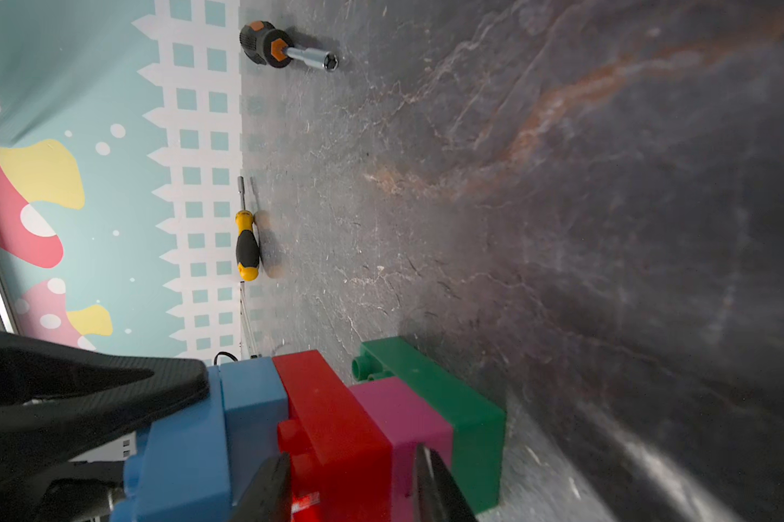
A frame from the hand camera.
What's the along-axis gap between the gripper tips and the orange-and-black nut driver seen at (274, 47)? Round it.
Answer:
Approx. 26 cm
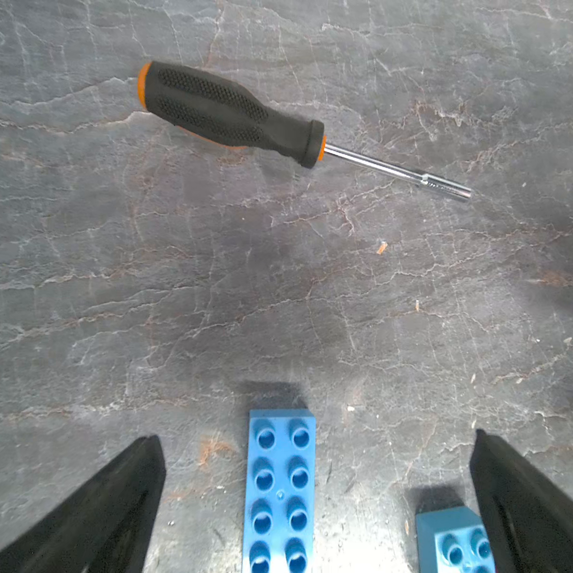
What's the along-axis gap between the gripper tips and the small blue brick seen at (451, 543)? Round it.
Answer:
Approx. 2 cm
